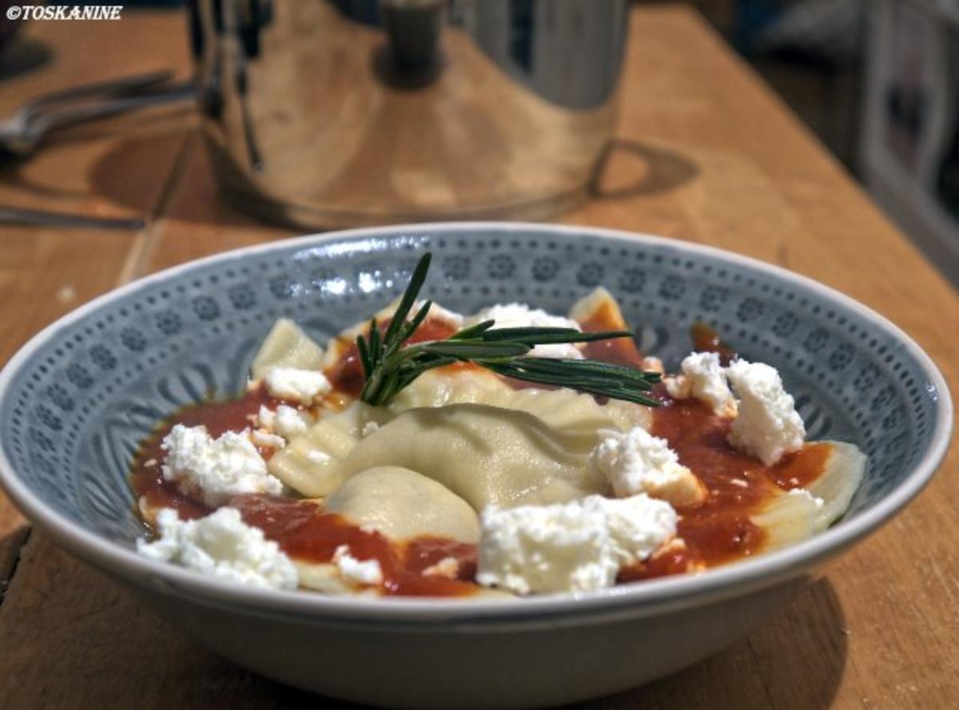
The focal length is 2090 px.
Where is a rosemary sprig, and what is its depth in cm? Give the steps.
Position in the image: (486, 353)
Endpoints: (356, 339), (658, 375)
Span in the image = √((658 − 356)² + (375 − 339)²) = 304 px
Actual span ≈ 6.8 cm
Distance = focal length × actual span / span in the image = 2090 × 6.8 / 304 = 46.8 cm
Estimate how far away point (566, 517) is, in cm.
39.0
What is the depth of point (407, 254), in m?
0.549
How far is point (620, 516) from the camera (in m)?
0.400
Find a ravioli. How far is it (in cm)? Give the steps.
Position in the image: (484, 454)
Endpoints: (364, 439), (601, 477)
Span in the image = √((601 − 364)² + (477 − 439)²) = 240 px
Actual span ≈ 5.2 cm
Distance = focal length × actual span / span in the image = 2090 × 5.2 / 240 = 45.3 cm
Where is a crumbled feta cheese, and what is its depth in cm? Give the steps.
Position in the image: (569, 542)
Endpoints: (479, 560), (674, 523)
Span in the image = √((674 − 479)² + (560 − 523)²) = 198 px
Actual span ≈ 3.7 cm
Distance = focal length × actual span / span in the image = 2090 × 3.7 / 198 = 39.1 cm
